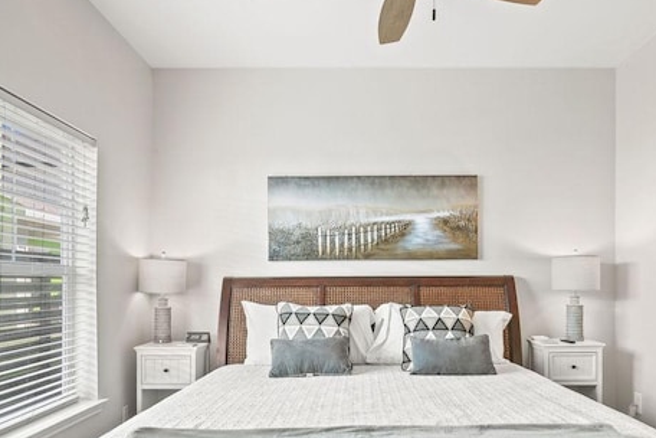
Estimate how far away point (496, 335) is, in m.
3.500
